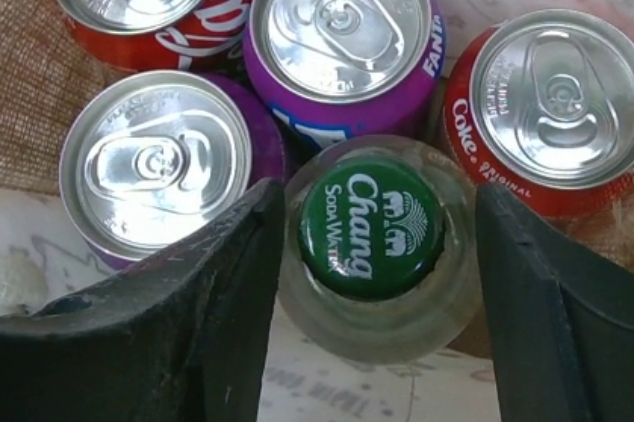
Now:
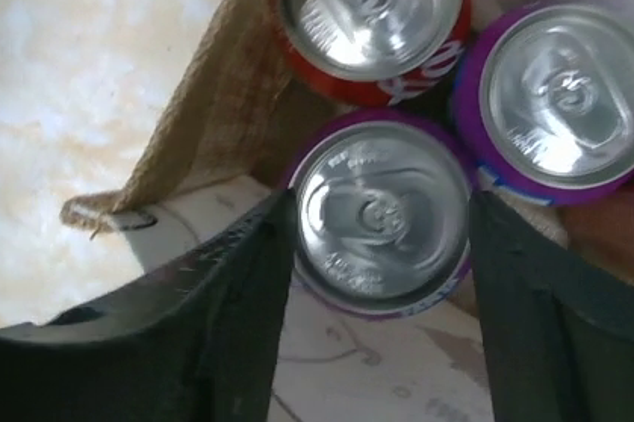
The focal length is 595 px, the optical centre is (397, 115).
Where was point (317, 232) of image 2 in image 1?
[96, 188]
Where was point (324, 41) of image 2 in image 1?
[99, 6]
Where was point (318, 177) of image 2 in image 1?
[95, 136]
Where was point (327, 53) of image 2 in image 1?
[102, 16]
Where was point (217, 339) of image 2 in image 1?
on the gripper
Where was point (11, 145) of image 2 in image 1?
out of view
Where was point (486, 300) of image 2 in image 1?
on the gripper
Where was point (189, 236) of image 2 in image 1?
out of view
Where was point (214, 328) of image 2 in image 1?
on the gripper
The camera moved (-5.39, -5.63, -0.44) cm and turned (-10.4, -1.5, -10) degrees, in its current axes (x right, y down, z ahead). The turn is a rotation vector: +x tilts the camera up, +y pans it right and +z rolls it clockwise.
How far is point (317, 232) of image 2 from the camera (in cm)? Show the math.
Same point in image 1: (96, 188)
Lens distortion: small
Without the rotation = (96, 188) rotated by (10.4, 1.5, 10) degrees = (116, 28)
Disparity in y = 28 - 232 = -204 px
Pixels from centre = 28 - 115 = -87 px
Depth = (focal length × move down - pixels from centre × move ahead) / disparity = (595 × (-5.63) - (-87) × (-0.44)) / (-204) = (-3349.85 - 38.28) / (-204) = -3388.13 / (-204) = 16.6 cm
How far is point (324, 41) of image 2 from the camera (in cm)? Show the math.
Same point in image 1: (99, 6)
Lens distortion: small
Without the rotation = (99, 6) rotated by (10.4, 1.5, 10) degrees = (135, -161)
Disparity in y = -161 - 41 = -202 px
Pixels from centre = -161 - 115 = -276 px
Depth = (focal length × move down - pixels from centre × move ahead) / disparity = (595 × (-5.63) - (-276) × (-0.44)) / (-202) = (-3349.85 - 121.44) / (-202) = -3471.29 / (-202) = 17.2 cm
